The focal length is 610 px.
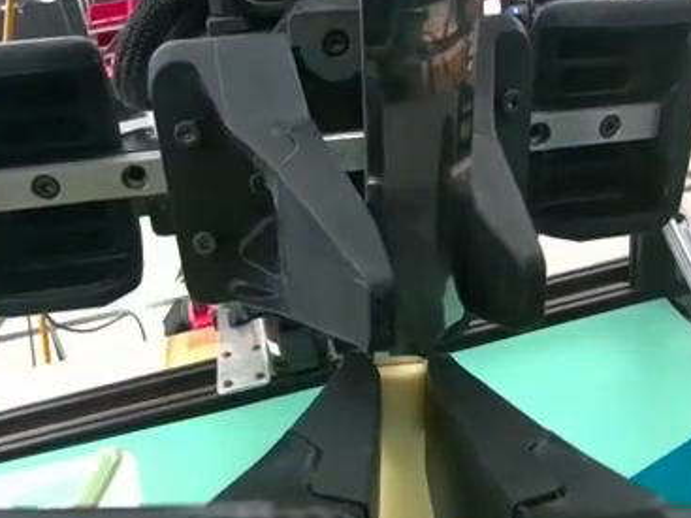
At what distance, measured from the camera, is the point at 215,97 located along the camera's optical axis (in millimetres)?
121

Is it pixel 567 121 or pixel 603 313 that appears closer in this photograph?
pixel 567 121

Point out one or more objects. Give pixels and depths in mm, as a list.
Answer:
- cream handle [400,447]: 97 mm

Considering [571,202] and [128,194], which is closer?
[128,194]

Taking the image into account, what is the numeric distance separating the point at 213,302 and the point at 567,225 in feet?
0.32

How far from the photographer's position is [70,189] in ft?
0.45

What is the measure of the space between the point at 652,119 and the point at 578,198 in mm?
28

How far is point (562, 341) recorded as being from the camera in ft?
1.89

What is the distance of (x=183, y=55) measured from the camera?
0.405 feet

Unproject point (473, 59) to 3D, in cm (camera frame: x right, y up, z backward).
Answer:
(2.0, 3.1, -9.4)

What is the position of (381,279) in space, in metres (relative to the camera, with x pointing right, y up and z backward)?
(0.005, -0.003, -0.081)

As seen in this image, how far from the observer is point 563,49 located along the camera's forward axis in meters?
0.15

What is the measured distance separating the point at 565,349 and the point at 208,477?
33.8 centimetres

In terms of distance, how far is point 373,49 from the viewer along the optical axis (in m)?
0.09

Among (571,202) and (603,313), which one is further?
(603,313)

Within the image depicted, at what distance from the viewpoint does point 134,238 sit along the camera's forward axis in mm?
158

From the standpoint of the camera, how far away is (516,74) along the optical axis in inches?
5.30
